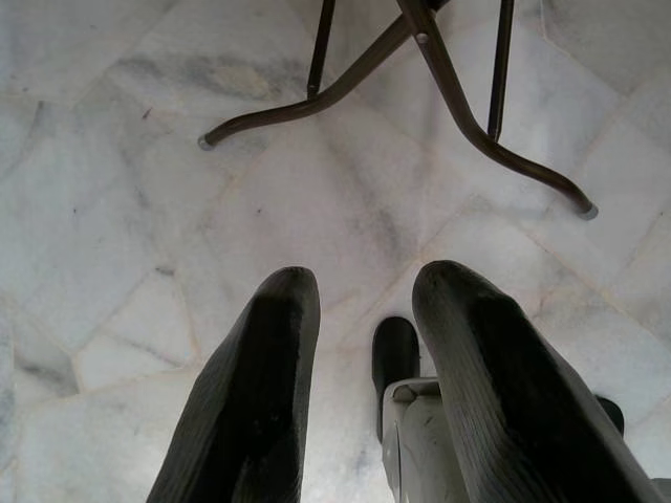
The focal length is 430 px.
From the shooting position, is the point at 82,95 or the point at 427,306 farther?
the point at 82,95

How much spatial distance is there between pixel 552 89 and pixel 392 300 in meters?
0.456

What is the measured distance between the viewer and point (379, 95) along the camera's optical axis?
28.93 inches

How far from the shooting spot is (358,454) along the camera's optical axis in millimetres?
634

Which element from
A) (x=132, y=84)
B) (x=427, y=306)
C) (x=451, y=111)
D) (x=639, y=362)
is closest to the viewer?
(x=427, y=306)

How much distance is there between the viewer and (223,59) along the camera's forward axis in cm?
77.0

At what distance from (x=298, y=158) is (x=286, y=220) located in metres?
0.110

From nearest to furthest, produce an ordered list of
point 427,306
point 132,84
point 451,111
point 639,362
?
point 427,306 → point 451,111 → point 639,362 → point 132,84

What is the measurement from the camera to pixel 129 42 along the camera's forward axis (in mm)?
802

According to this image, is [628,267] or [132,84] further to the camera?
[132,84]

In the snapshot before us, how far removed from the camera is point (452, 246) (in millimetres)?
685

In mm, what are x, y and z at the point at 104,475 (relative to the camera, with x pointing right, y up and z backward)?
(-366, -354, -661)

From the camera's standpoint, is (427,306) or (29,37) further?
(29,37)

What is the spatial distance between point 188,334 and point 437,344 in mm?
668

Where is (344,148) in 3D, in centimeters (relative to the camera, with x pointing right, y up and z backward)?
(1.2, 17.4, -72.5)

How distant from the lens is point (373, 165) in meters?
0.717

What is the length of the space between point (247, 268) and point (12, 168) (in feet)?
1.585

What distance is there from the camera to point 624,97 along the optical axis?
71.8cm

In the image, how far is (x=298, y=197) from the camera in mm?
717

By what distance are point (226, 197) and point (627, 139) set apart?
0.683 m

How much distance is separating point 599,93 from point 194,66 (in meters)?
0.716

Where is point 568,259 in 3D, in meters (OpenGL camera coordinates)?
(0.369, -0.015, -0.671)

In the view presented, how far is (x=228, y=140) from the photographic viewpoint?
0.742 m
